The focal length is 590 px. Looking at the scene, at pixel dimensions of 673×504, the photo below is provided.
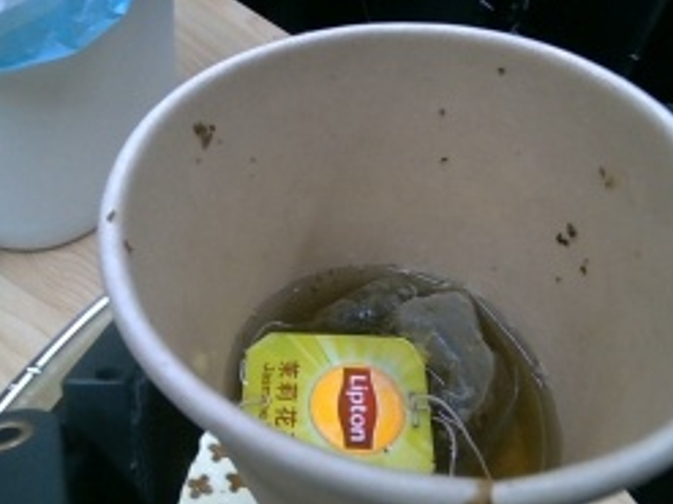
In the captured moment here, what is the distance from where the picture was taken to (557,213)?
0.296 feet

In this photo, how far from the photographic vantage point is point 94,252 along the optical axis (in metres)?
0.368

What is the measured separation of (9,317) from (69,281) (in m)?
0.038

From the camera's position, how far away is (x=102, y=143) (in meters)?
0.344

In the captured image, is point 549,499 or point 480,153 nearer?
point 549,499

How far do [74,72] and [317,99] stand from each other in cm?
25.1

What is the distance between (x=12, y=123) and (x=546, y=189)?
28.8 cm

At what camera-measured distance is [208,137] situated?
0.264 feet

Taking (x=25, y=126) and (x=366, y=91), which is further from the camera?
(x=25, y=126)

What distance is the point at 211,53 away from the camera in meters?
0.565

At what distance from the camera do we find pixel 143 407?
6.9cm

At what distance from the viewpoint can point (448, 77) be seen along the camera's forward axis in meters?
0.090

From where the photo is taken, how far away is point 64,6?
259 mm

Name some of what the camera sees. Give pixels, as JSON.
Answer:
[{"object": "teabag", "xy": [361, 393]}]

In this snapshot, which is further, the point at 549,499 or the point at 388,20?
the point at 388,20

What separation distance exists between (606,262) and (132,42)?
30.8cm

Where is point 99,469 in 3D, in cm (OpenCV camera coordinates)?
(-2.9, 2.6, 7.0)

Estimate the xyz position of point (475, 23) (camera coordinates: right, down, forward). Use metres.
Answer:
(0.392, -0.644, 1.675)
